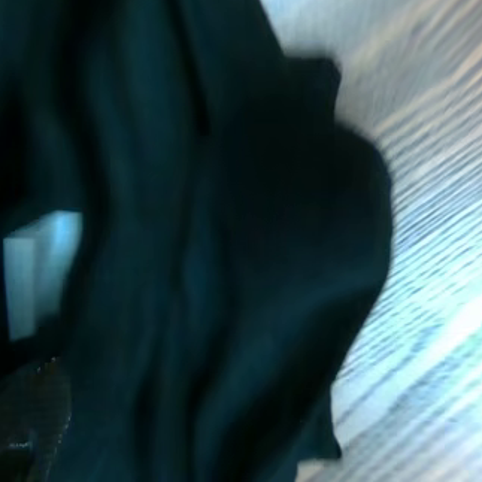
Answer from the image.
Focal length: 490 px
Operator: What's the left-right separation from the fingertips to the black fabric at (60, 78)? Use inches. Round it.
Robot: left by 3 inches
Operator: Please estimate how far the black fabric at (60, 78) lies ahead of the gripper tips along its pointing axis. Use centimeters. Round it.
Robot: approximately 8 centimeters
